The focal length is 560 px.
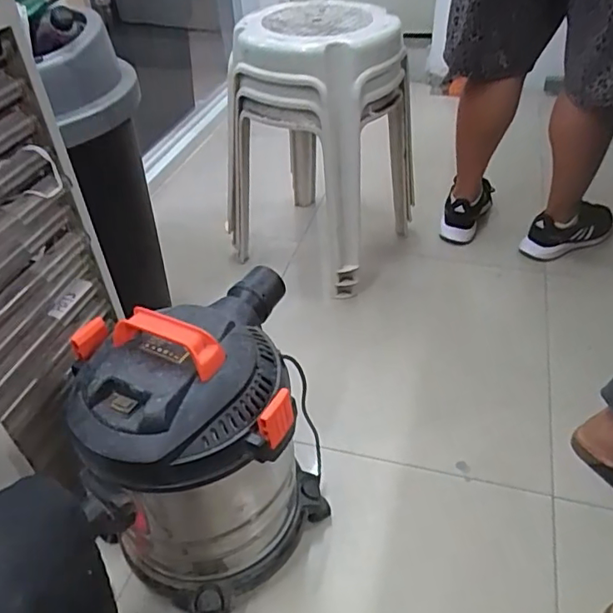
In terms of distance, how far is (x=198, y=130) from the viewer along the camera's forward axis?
1.870 m

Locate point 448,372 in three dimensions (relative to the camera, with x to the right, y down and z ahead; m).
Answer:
(0.270, 0.126, 1.062)

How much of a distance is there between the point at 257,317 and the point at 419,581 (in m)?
0.452

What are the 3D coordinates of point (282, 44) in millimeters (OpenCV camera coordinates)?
(-43, -477, 1045)

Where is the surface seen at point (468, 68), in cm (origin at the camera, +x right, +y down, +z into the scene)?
(31.8, -46.5, 111.7)

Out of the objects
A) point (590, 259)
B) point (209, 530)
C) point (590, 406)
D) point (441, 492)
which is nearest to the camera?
point (209, 530)

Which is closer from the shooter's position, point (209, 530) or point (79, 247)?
point (209, 530)

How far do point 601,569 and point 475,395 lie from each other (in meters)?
0.341

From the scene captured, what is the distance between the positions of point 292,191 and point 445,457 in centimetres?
85.2

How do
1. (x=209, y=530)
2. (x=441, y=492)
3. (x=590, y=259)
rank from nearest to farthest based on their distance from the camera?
(x=209, y=530)
(x=441, y=492)
(x=590, y=259)

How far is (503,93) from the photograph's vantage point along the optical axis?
1161 millimetres

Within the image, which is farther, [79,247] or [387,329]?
[387,329]

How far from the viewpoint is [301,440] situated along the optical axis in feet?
3.204

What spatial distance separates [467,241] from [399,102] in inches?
17.01

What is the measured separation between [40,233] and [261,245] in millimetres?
777

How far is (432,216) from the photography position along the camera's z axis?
139.5 centimetres

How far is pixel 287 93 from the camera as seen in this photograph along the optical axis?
105.9cm

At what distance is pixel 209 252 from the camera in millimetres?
1368

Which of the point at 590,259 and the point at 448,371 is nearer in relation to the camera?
the point at 448,371

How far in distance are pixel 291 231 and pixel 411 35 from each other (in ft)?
3.454

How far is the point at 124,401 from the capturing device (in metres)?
0.599

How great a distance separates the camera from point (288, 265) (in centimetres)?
141.5

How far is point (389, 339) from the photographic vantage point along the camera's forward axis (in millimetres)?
1145
